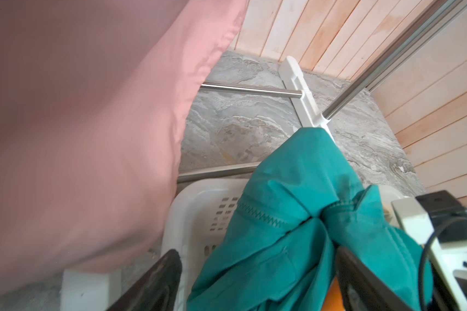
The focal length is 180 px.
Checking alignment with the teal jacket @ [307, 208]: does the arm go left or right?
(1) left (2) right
(2) right
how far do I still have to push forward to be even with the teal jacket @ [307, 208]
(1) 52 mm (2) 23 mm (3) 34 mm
(1) 52 mm
